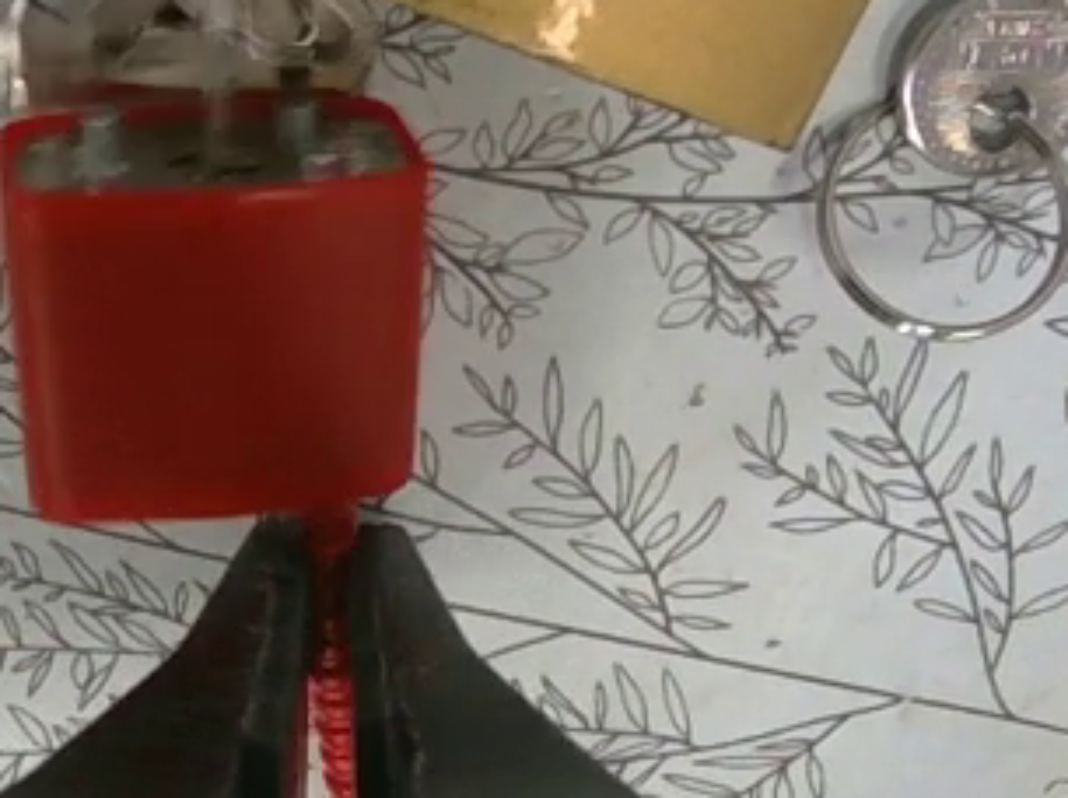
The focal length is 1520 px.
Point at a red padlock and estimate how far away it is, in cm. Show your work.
Pixel: (215, 229)
Edges: (210, 107), (229, 516)
Span in the image = sqrt((229 - 210)^2 + (516 - 107)^2) = 409 px
True span ≈ 3.4 cm
Distance from the camera = focal length * true span / span in the image = 1520 * 3.4 / 409 = 12.6 cm
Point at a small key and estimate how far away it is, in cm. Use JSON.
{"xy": [1006, 54], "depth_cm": 13.6}
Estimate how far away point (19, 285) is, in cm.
11.8
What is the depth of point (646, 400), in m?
0.15
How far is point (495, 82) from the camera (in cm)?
13.3
